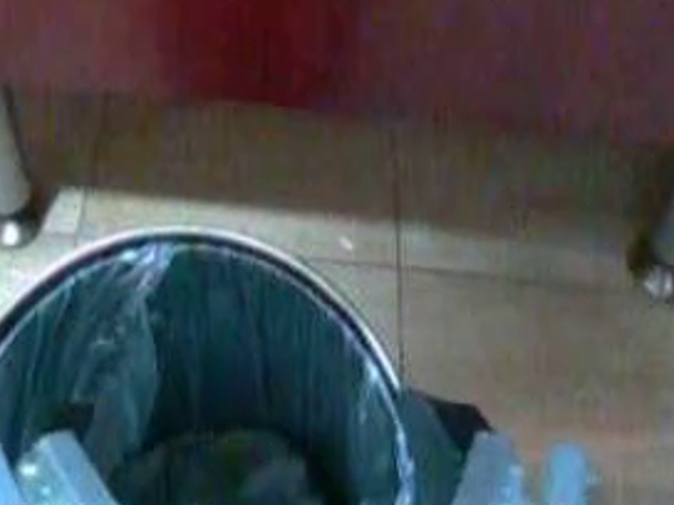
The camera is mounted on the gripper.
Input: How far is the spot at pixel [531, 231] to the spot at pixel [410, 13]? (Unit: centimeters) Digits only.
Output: 31.8
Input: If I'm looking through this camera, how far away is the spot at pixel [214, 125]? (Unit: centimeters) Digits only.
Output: 81.4
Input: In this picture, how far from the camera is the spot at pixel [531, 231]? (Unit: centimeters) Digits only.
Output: 79.6
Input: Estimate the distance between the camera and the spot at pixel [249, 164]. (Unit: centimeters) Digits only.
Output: 80.2
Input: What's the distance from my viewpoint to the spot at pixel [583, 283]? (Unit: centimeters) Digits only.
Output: 77.4
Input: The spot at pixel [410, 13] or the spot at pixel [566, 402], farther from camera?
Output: spot at pixel [566, 402]
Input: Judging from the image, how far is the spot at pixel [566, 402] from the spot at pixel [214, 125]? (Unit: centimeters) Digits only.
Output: 38.1
